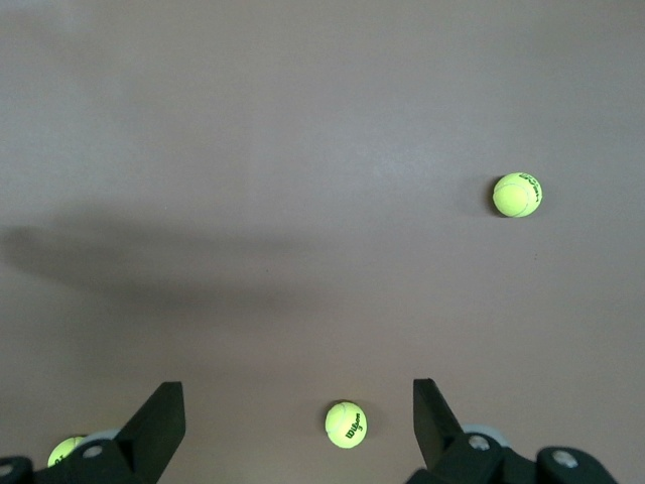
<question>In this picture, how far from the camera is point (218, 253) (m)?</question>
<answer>Approx. 0.628 m</answer>
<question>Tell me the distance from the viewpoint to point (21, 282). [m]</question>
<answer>Approx. 0.637 m</answer>
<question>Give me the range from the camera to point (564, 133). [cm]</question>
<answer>Approx. 59.6 cm</answer>
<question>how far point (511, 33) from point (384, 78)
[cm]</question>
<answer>Approx. 19.8 cm</answer>
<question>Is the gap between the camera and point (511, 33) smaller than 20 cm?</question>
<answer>No</answer>
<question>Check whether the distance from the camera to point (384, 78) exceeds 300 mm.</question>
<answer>Yes</answer>
